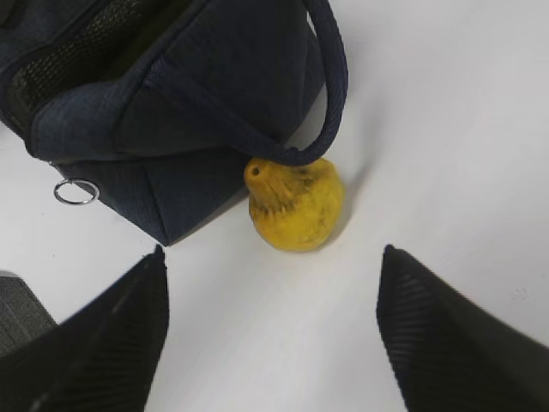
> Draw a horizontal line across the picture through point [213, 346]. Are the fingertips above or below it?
In the picture, the fingertips are above point [213, 346].
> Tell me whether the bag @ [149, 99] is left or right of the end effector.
Should be left.
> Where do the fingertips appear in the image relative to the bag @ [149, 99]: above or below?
In the image, the fingertips are below the bag @ [149, 99].
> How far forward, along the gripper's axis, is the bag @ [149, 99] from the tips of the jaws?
11.4 cm.
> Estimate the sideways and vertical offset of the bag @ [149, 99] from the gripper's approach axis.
Shift 5.9 cm to the left and 2.7 cm up.
